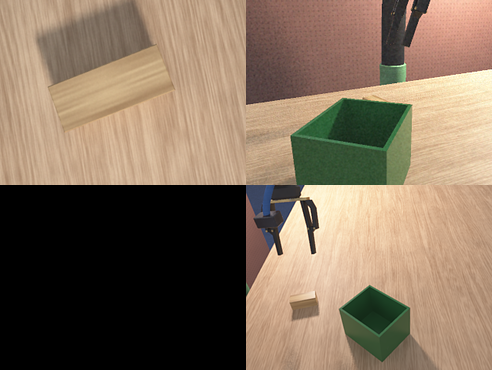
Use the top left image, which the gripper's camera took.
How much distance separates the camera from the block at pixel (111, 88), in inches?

7.7 inches

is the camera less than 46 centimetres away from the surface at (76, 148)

Yes

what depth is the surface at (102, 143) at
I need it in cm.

22.3 centimetres

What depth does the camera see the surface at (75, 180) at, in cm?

22.4 centimetres

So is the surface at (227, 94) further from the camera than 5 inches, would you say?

Yes

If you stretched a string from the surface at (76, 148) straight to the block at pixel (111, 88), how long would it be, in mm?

51 millimetres

